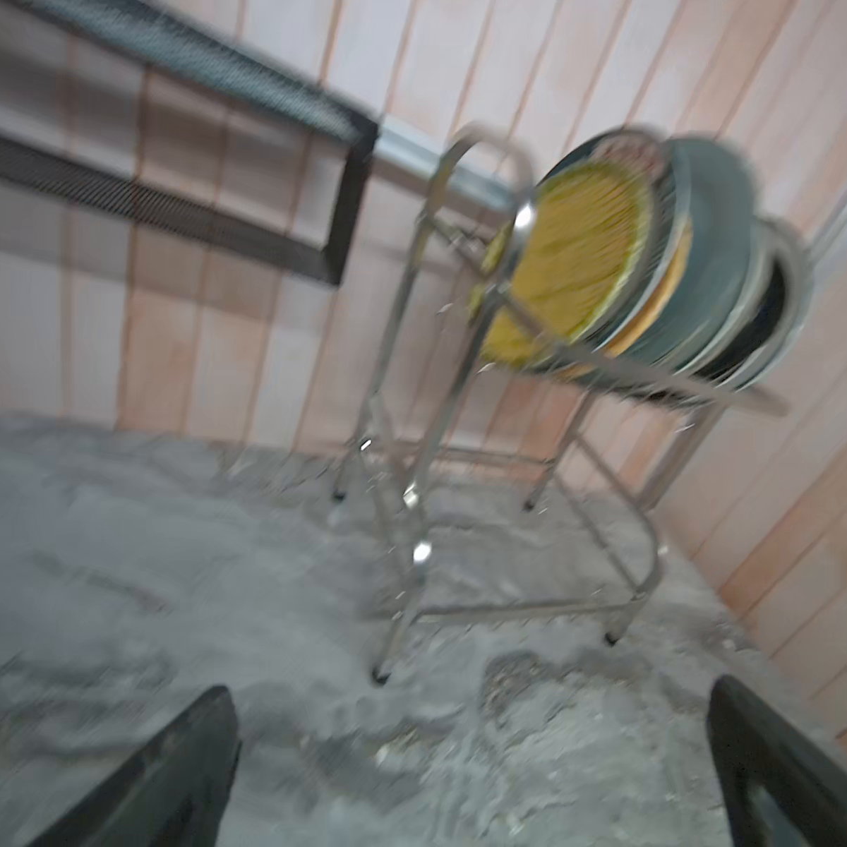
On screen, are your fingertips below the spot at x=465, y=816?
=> No.
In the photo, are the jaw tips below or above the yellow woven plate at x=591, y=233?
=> Below.
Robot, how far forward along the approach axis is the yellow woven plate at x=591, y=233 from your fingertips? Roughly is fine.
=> Roughly 35 centimetres.
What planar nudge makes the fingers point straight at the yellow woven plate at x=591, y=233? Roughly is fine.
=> 10 centimetres right, 5 centimetres up.
